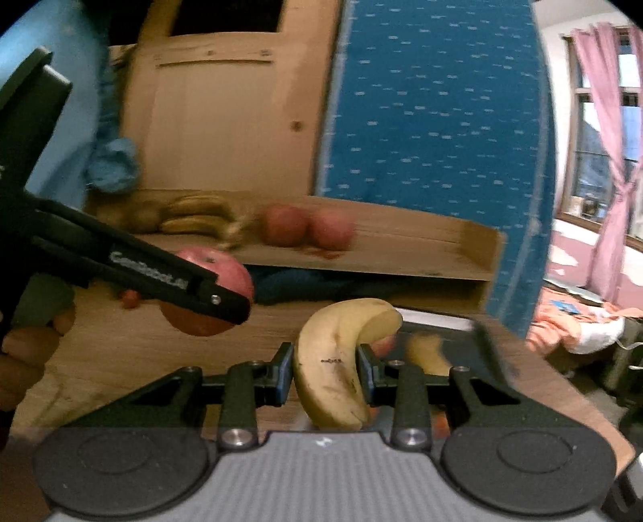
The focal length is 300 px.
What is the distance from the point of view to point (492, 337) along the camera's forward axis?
34.2cm

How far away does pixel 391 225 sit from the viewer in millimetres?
499

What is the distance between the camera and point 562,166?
1.981m

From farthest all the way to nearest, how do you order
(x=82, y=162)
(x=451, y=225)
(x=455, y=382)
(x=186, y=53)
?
(x=451, y=225)
(x=186, y=53)
(x=82, y=162)
(x=455, y=382)

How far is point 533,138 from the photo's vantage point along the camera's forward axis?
1.412 ft

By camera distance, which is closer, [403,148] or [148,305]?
[148,305]

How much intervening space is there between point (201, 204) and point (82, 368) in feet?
0.939

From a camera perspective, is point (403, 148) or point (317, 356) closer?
point (317, 356)

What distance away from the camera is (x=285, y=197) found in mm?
457

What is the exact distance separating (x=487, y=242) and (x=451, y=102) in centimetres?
25.5

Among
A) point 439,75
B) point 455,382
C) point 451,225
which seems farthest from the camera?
point 451,225

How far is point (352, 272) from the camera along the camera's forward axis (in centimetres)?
42.7

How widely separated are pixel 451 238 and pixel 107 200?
1.993 ft

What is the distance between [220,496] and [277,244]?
1.282ft

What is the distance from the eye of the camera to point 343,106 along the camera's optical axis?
42.6 cm

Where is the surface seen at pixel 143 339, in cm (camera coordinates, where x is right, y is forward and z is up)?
(-19.5, 27.3, -6.6)

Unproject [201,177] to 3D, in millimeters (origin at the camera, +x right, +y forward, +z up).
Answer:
(-203, 445, 168)

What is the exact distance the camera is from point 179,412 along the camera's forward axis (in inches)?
2.40

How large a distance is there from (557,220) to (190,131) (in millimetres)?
2999

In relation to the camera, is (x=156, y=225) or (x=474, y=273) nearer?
(x=156, y=225)

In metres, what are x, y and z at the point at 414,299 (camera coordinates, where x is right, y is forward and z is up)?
(0.143, 0.462, -0.034)

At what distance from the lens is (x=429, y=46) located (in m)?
0.375

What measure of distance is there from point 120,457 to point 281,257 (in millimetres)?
352
